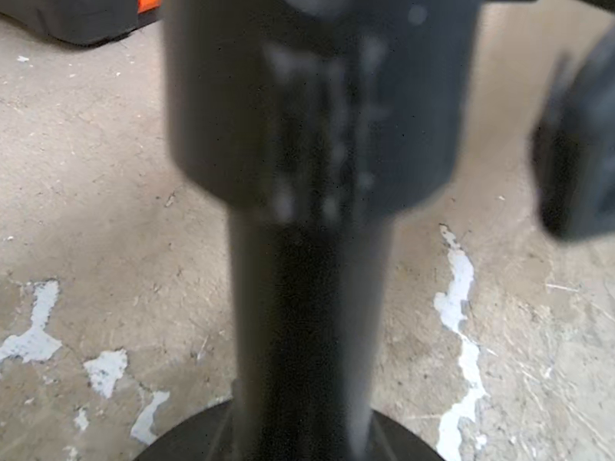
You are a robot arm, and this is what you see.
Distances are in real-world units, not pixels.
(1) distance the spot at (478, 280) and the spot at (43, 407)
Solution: 15.9 cm.
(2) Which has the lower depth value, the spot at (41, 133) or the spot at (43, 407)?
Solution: The spot at (43, 407).
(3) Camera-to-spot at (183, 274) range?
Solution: 20.6 cm.
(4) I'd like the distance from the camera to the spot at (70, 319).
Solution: 18.9 cm.
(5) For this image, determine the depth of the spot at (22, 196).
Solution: 23.0 cm.
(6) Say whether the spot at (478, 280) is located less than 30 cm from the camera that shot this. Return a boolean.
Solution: True
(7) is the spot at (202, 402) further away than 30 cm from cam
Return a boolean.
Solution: False
